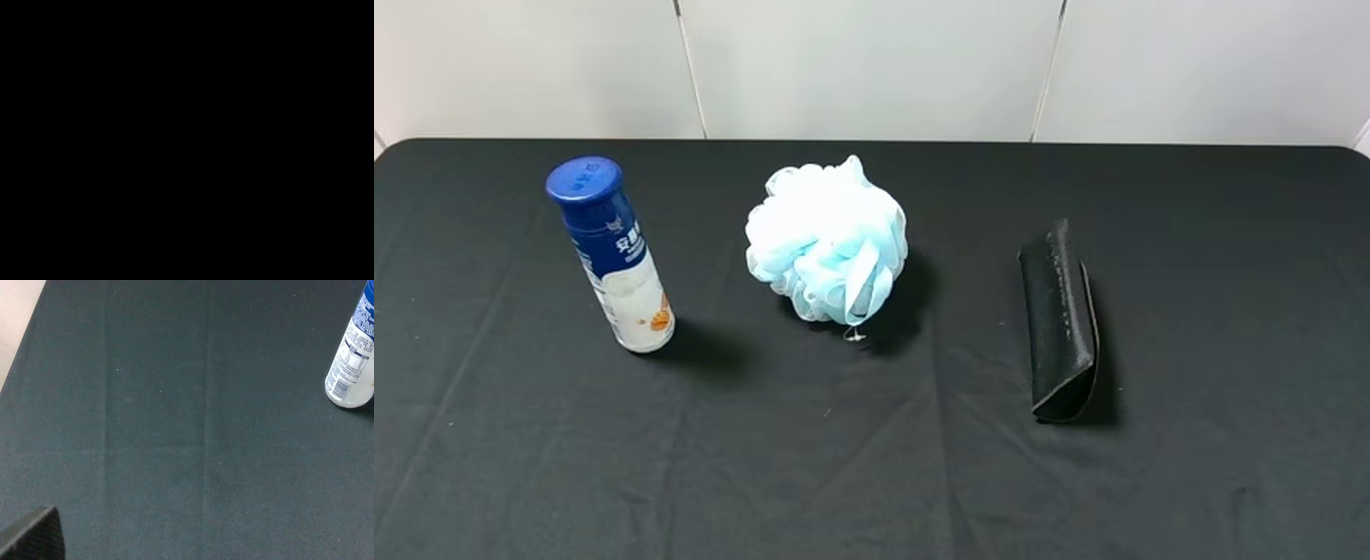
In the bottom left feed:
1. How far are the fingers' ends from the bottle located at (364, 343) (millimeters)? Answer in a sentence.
The bottle located at (364, 343) is located 276mm from the end effector's fingertips.
